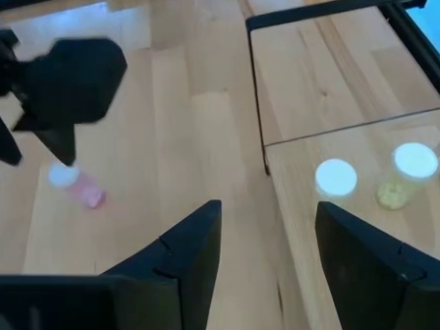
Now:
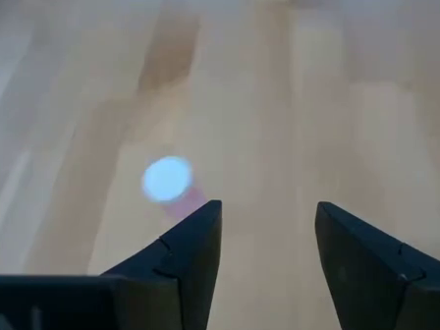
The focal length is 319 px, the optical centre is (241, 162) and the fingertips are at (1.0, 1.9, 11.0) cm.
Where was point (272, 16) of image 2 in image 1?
[141, 59]
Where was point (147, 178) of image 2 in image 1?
[53, 170]
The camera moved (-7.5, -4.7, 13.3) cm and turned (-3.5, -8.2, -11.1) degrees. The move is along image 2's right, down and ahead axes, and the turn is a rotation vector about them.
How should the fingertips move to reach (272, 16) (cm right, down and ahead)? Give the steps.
In image 1: (141, 59)
Lens distortion: small
Corrected for the turn = (141, 59) rotated by (3.5, 8.2, 11.1) degrees = (210, 27)
Disparity in x = 210 - 272 = -62 px
Pixels from centre = 210 - 241 = -31 px
Depth = (focal length · move right - pixels from centre · move ahead) / disparity = (319 · (-7.5) - (-31) · 13.3) / (-62) = (-2392.5 - (-412.3)) / (-62) = -1980.2 / (-62) = 31.9 cm
Right of the camera = (x - centre x) · depth / focal length = (272 - 241) · 31.9 / 319 = 3.1 cm
Down from the camera = (y - centre y) · depth / focal length = (16 - 162) · 31.9 / 319 = -14.6 cm
From the fingertips = (right, down, depth) - fingertips = (3.1, -14.6, 31.9) - (1.0, 1.9, 11.0) = (2.1, -16.5, 20.9) cm
If I closed now, would that point be between the fingertips? no
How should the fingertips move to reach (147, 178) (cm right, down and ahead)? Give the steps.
In image 1: (53, 170)
Lens distortion: small
Corrected for the turn = (53, 170) rotated by (3.5, 8.2, 11.1) degrees = (113, 121)
Disparity in y = 121 - 178 = -57 px
Pixels from centre = 121 - 162 = -41 px
Depth = (focal length · move down - pixels from centre · move ahead) / disparity = (319 · (-4.7) - (-41) · 13.3) / (-57) = (-1499.3 - (-545.3)) / (-57) = -954 / (-57) = 16.7 cm
Right of the camera = (x - centre x) · depth / focal length = (147 - 241) · 16.7 / 319 = -4.9 cm
Down from the camera = (y - centre y) · depth / focal length = (178 - 162) · 16.7 / 319 = 0.8 cm
From the fingertips = (right, down, depth) - fingertips = (-4.9, 0.8, 16.7) - (1.0, 1.9, 11.0) = (-5.9, -1.1, 5.7) cm
If I closed now, would that point be between the fingertips? no
